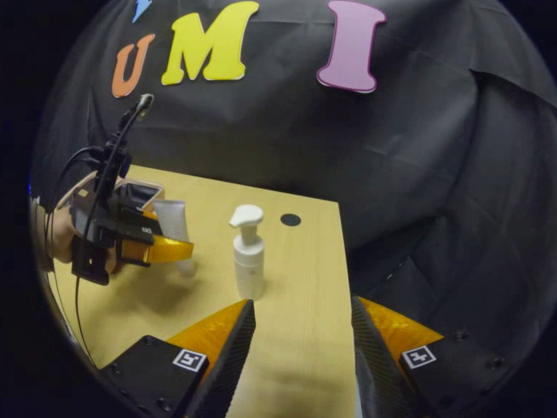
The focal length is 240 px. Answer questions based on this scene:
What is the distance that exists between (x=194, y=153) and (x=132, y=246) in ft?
1.945

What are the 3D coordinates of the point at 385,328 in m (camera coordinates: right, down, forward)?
(0.051, 0.066, 0.092)

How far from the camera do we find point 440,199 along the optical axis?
2.334 feet

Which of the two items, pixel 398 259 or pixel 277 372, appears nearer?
pixel 277 372

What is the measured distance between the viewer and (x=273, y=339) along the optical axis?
0.350 meters

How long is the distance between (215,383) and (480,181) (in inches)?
32.94

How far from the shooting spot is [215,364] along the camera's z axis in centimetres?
7.2

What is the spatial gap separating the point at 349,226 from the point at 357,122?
42.2 centimetres

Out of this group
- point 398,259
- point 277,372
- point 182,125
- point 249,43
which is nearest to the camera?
point 277,372

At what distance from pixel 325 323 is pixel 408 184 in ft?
1.904

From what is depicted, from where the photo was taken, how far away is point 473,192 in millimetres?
577

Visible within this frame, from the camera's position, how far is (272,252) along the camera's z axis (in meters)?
0.551

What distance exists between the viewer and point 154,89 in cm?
65.9

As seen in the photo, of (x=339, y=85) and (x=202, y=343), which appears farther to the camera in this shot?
(x=339, y=85)

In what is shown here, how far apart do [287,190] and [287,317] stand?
0.499 m

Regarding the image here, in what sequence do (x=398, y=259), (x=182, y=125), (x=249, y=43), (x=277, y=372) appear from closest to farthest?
1. (x=277, y=372)
2. (x=249, y=43)
3. (x=182, y=125)
4. (x=398, y=259)

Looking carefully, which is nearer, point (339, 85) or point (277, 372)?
point (277, 372)

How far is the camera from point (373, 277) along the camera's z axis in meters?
1.000

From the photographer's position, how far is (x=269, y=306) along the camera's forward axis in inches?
16.31

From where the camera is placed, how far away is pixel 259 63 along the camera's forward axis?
56.1 centimetres

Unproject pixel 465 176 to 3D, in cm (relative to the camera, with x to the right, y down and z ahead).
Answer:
(62.4, -13.3, 61.2)

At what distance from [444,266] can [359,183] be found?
47.7 centimetres

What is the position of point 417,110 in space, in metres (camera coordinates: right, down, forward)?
(0.409, -0.345, 0.569)
